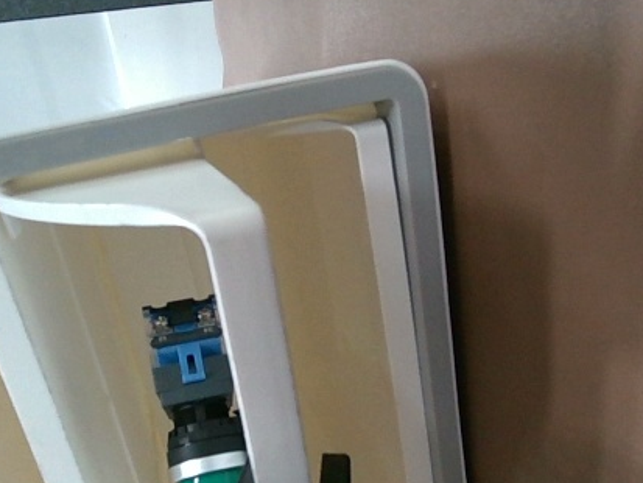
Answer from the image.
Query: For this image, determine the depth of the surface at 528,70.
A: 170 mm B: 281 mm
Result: A
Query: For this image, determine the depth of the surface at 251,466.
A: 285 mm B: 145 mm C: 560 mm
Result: B
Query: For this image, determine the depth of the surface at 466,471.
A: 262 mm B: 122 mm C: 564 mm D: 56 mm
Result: A
